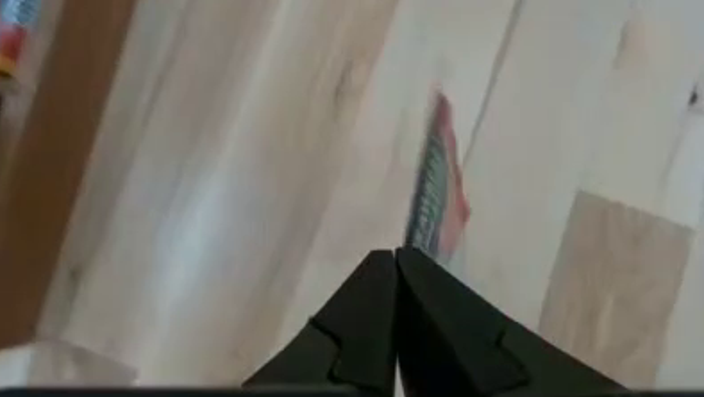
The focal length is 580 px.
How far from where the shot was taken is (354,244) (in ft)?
0.70

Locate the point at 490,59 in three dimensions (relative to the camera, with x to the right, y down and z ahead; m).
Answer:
(0.054, -0.054, 0.224)

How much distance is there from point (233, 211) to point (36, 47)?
0.08m

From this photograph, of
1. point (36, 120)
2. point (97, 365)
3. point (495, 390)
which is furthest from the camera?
point (97, 365)

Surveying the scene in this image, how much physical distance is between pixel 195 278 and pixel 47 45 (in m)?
0.09

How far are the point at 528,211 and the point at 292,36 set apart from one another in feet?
0.37

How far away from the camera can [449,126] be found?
8.69 inches

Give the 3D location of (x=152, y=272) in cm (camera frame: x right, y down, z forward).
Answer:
(-7.3, 2.7, 21.2)

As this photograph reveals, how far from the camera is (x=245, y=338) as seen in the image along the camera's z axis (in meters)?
0.21

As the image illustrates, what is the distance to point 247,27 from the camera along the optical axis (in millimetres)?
223

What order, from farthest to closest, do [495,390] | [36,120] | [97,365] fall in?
[97,365] > [36,120] > [495,390]

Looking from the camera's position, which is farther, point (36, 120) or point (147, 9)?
point (147, 9)

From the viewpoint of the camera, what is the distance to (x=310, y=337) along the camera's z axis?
0.07m

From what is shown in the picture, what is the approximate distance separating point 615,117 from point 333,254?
0.394ft

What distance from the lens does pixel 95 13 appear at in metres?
0.20

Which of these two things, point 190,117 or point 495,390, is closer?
point 495,390

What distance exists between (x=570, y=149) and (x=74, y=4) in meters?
0.18

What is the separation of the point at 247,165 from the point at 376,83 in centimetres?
5.8

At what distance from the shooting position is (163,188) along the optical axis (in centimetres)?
21.6

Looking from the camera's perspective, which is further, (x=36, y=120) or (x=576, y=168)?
(x=576, y=168)

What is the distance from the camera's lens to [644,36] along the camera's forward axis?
225 millimetres

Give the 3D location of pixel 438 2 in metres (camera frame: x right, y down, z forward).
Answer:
(0.034, -0.077, 0.226)

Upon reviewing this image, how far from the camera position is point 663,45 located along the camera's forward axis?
0.739 ft
